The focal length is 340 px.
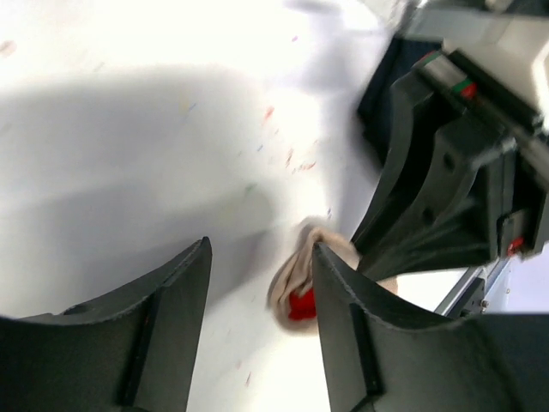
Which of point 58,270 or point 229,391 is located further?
point 229,391

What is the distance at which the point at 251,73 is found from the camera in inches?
6.16

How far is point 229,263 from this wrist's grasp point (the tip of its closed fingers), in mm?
24

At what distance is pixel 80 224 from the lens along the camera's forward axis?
0.381ft

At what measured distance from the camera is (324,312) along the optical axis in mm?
112

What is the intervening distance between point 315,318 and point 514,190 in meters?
0.107

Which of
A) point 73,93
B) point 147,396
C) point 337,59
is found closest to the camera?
point 147,396

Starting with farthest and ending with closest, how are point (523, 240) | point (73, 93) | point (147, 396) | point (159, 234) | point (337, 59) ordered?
1. point (337, 59)
2. point (523, 240)
3. point (159, 234)
4. point (73, 93)
5. point (147, 396)

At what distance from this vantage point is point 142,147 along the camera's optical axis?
12.7cm

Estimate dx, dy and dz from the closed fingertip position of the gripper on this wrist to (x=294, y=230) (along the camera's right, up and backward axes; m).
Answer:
(0.018, 0.005, -0.045)

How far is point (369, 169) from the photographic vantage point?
0.240 meters

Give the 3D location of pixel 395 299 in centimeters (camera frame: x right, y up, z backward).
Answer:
(3.1, -2.3, -8.4)

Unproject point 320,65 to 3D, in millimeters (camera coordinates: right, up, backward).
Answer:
(26, 80, -188)

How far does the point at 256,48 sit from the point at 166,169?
0.236 feet

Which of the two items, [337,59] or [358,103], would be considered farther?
[358,103]

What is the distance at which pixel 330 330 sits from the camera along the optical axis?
10.1 cm

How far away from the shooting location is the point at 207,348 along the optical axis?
0.536ft

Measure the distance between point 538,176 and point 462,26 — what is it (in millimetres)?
57

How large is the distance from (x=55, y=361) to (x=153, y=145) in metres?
0.093

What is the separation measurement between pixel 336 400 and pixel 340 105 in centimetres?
16.5

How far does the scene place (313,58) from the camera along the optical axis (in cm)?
18.3

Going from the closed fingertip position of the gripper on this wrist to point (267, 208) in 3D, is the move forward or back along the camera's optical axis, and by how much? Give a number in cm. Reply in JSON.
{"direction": "forward", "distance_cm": 2.7}

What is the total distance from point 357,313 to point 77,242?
97mm

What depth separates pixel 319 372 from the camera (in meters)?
0.235

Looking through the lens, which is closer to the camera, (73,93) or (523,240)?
(73,93)

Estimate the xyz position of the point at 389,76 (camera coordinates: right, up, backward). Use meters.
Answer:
(0.078, 0.088, -0.224)

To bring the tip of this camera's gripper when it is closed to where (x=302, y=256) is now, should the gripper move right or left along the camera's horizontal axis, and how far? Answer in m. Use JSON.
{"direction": "right", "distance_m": 0.023}
